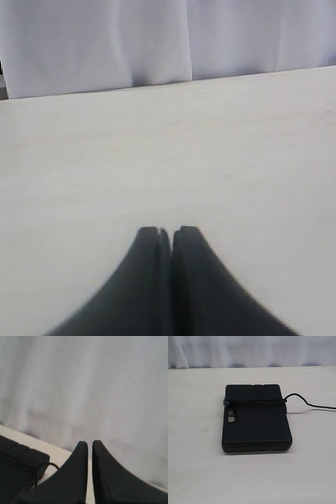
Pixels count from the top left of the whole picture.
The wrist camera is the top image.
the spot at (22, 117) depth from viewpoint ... 63.9 centimetres
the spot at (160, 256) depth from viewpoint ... 9.9 centimetres
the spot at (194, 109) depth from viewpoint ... 61.2 centimetres
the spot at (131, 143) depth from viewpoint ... 55.3 centimetres
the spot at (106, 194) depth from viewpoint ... 47.4 centimetres
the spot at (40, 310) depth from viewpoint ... 36.1 centimetres
